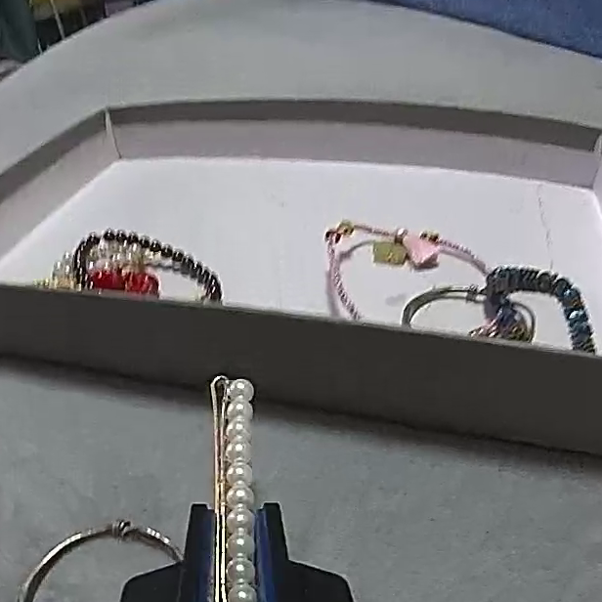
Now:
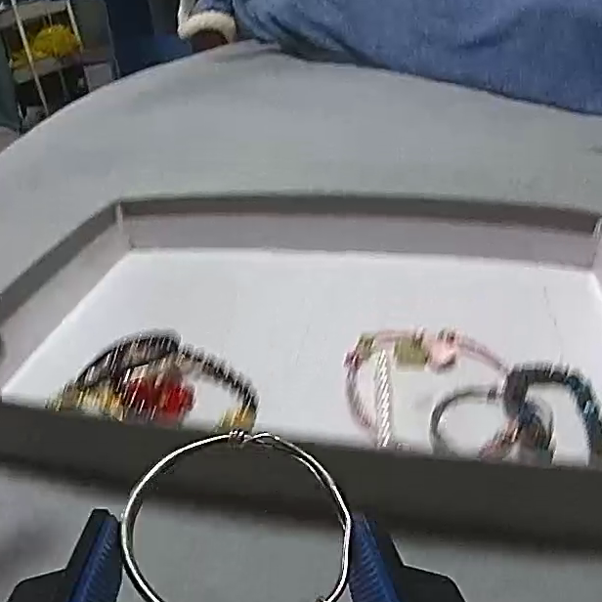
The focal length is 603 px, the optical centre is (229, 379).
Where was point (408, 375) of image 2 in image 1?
[385, 272]
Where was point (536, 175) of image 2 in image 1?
[544, 104]
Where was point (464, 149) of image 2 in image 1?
[473, 77]
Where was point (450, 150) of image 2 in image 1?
[458, 77]
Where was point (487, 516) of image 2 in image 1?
[450, 412]
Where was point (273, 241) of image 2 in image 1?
[260, 149]
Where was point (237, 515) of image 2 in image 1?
[187, 402]
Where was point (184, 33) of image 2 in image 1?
out of view
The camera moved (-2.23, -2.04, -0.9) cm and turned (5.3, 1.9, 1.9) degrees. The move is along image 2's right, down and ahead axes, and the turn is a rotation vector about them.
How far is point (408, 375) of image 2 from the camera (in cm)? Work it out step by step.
Same point in image 1: (385, 272)
Lens distortion: too large to triangulate
Depth ≈ 24.4 cm
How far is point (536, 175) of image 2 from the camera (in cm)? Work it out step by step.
Same point in image 1: (544, 104)
Lens distortion: too large to triangulate
Depth ≈ 43.1 cm
